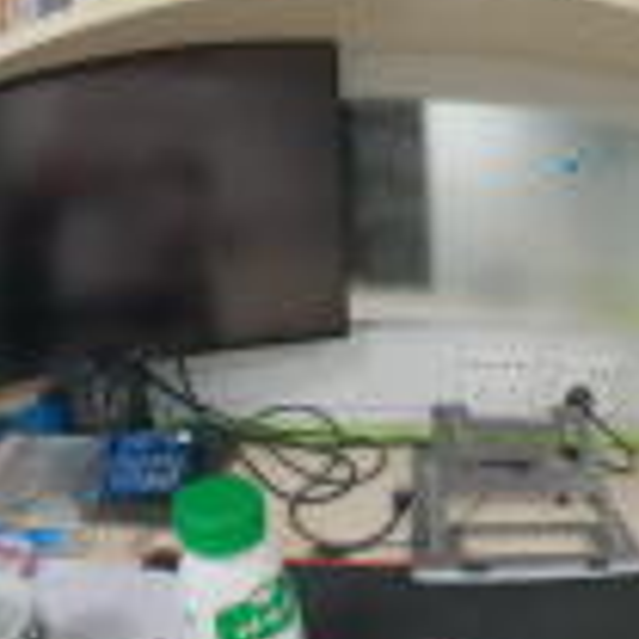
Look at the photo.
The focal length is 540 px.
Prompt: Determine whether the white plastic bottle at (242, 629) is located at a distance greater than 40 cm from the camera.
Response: No.

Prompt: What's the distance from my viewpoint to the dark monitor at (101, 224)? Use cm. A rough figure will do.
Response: It's 50 cm away.

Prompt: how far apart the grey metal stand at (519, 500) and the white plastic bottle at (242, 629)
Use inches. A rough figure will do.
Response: Estimated: 17 in.

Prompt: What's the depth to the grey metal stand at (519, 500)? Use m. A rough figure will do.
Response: I'd estimate 0.53 m.

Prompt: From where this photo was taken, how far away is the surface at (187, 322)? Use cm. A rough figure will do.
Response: I'd say 55 cm.

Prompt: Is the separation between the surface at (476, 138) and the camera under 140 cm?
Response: Yes.

